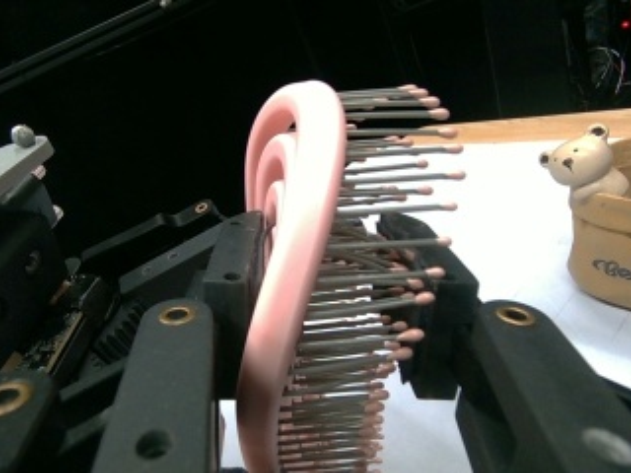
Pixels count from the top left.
Input: Give me the direct distance from the bristles at (383, 296) to the spot at (614, 42).
A: 348.9 cm
B: 204.9 cm
C: 120.3 cm
D: 594.1 cm
Output: B
Input: Give me the direct distance from the spot at (464, 239) to the spot at (566, 213).
A: 7.7 cm
B: 13.7 cm
Output: A
Input: Give me the direct distance from the brush at (298, 198) to the spot at (470, 66).
A: 67.7 cm
B: 101.9 cm
C: 153.3 cm
Output: C
Input: Give me the direct distance from the spot at (620, 438) to the spot at (464, 144).
A: 51.5 cm
B: 498.9 cm
C: 109.7 cm
D: 234.0 cm
Output: A
